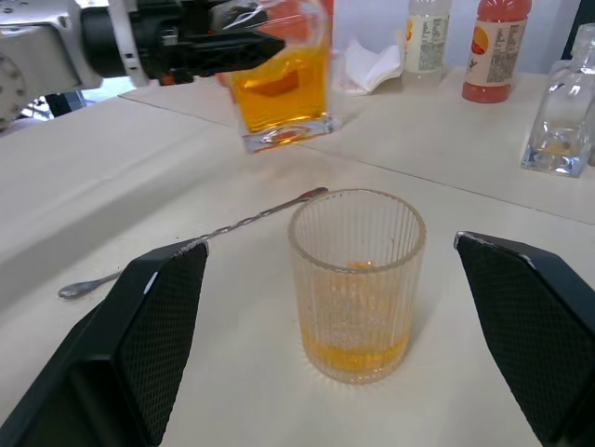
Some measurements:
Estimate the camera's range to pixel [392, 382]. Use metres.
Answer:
0.210 metres
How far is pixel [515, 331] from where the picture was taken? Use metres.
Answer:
0.076 metres
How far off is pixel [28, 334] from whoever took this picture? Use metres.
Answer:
0.256 metres
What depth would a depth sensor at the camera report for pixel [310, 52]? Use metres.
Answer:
0.314 metres
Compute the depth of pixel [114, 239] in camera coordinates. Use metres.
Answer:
0.335 metres
